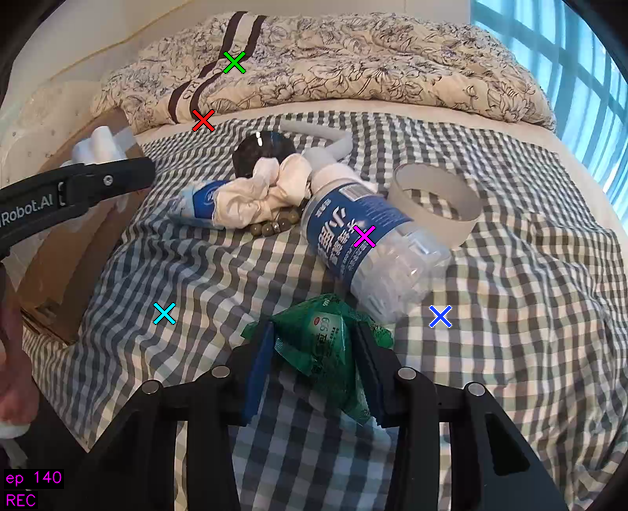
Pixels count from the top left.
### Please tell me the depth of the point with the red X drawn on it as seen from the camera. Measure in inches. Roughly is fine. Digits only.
19

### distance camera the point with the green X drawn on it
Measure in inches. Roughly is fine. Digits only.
22

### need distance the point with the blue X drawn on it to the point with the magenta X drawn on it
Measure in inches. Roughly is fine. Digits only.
3

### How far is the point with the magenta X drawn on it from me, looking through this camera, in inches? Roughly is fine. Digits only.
5

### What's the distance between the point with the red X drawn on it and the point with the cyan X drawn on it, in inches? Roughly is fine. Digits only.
21

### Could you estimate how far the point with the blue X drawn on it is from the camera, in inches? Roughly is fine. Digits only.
6

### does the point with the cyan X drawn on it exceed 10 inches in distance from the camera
No

